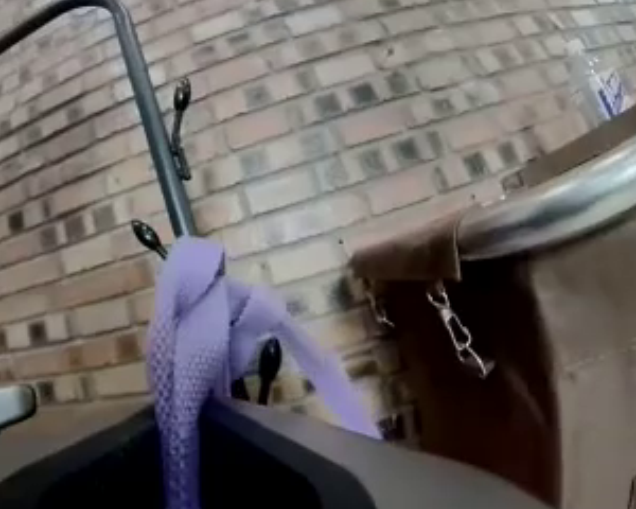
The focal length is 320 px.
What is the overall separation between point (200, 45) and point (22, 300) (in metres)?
0.645

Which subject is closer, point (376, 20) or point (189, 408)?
point (189, 408)

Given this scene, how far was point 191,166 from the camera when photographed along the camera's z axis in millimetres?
517

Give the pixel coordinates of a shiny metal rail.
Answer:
(581,189)

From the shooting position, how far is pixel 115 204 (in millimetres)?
492

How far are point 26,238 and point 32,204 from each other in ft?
0.243

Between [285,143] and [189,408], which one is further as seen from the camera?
[285,143]

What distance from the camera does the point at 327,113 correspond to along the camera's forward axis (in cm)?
55.6

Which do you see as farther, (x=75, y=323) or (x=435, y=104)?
(x=435, y=104)

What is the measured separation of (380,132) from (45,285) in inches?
27.25

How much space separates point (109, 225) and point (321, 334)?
41.7 centimetres

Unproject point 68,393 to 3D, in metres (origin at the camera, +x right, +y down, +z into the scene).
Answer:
(-0.445, 0.285, 0.463)

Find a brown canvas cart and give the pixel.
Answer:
(613, 342)

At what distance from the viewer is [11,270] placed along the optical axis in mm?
452

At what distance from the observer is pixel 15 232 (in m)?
0.457

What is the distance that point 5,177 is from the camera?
0.455 metres

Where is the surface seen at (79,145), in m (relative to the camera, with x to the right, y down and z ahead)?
(-0.454, -0.218, 0.486)

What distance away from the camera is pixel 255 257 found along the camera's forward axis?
523 millimetres

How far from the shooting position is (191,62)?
0.528 m
